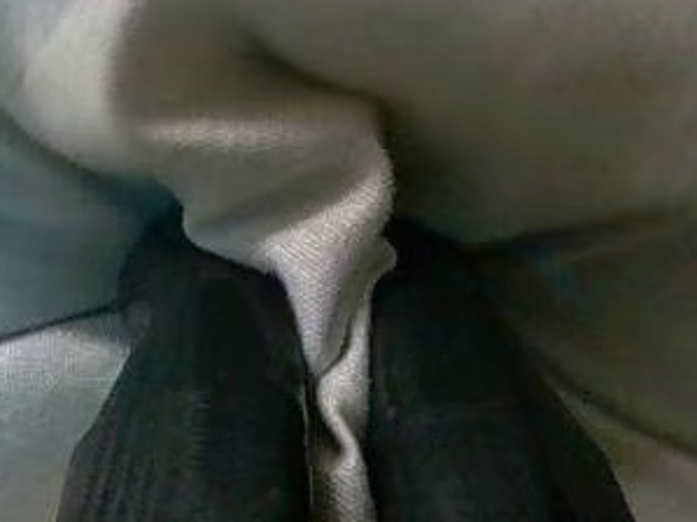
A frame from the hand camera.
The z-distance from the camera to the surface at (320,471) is 6.8 centimeters.
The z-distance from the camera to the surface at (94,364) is 9.4 centimeters.
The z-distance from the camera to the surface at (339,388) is 7.0 centimeters.
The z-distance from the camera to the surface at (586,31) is 6.5 centimeters.
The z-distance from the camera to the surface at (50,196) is 8.5 centimeters.
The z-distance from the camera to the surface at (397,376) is 6.9 centimeters.
